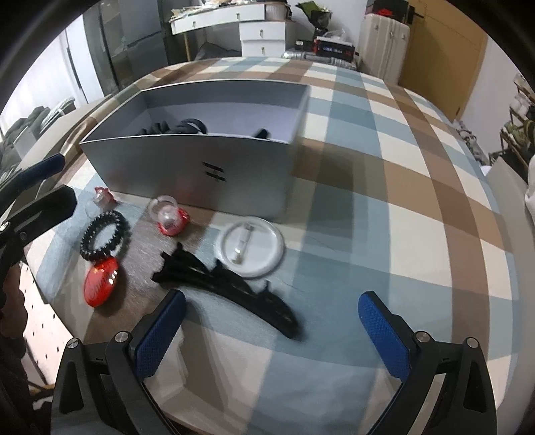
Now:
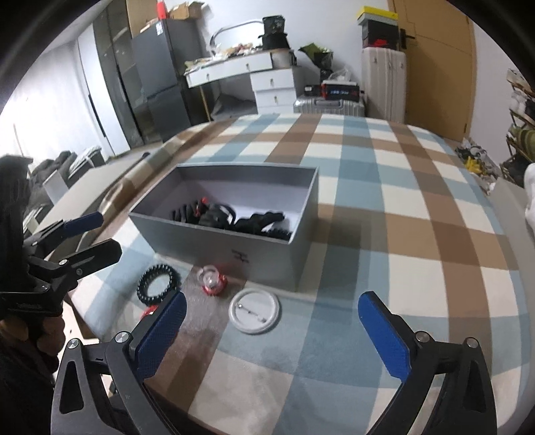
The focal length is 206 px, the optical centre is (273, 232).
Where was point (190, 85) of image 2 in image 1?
[173, 32]
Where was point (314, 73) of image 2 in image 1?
[308, 30]
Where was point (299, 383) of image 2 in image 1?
[279, 360]
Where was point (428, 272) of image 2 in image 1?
[431, 231]
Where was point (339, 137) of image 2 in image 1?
[331, 83]
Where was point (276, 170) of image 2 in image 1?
[259, 85]
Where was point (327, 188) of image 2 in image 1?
[316, 125]
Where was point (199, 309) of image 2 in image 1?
[151, 257]
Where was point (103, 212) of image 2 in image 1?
[64, 154]
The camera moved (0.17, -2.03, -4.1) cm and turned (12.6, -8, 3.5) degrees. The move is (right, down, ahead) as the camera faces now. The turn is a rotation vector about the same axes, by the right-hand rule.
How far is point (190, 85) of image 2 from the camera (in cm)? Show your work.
In image 1: (173, 32)
Lens distortion: too large to triangulate
Estimated depth ≈ 142.6 cm
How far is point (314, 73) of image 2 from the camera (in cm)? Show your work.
In image 1: (308, 30)
Lens distortion: too large to triangulate
Estimated depth ≈ 143.6 cm
